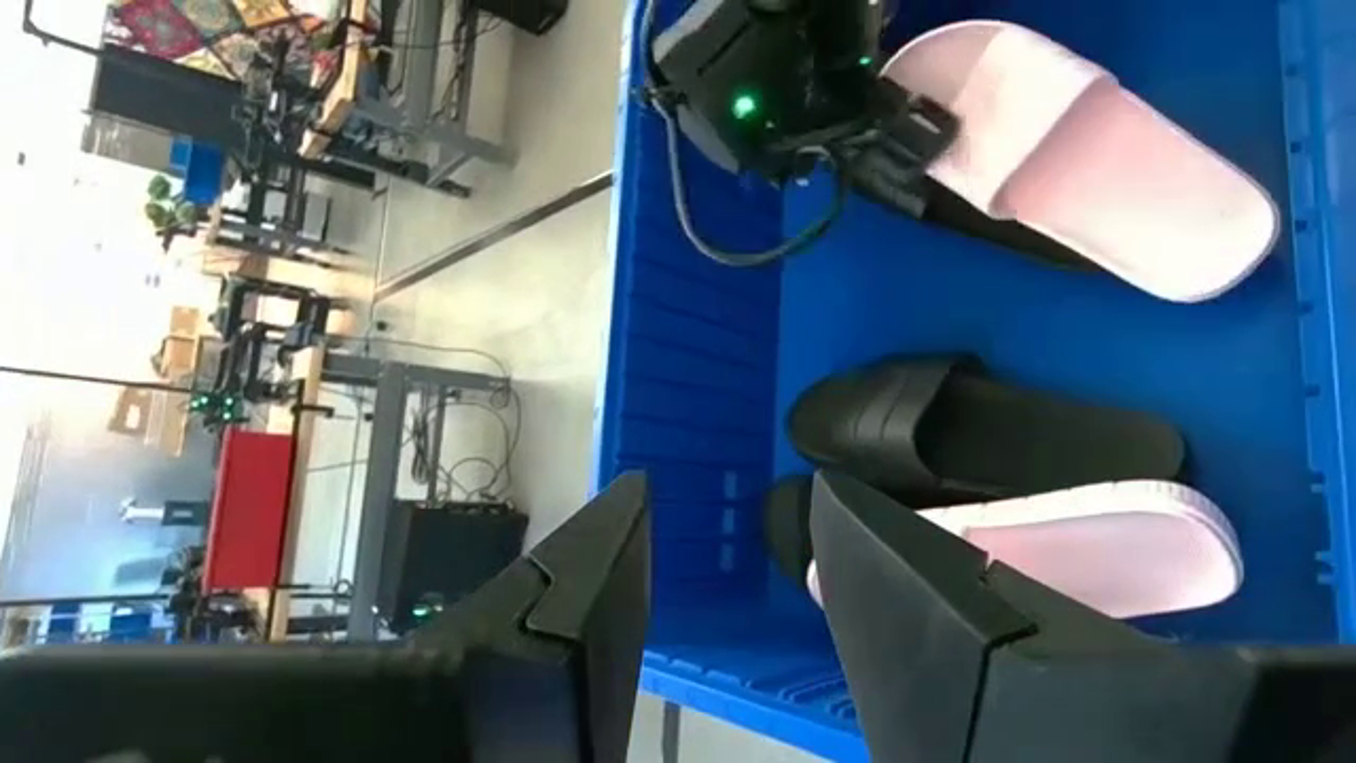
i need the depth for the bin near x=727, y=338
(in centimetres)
~60.9 centimeters.

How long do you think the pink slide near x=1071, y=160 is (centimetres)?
~22.9 centimeters.

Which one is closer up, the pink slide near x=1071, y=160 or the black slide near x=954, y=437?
The pink slide.

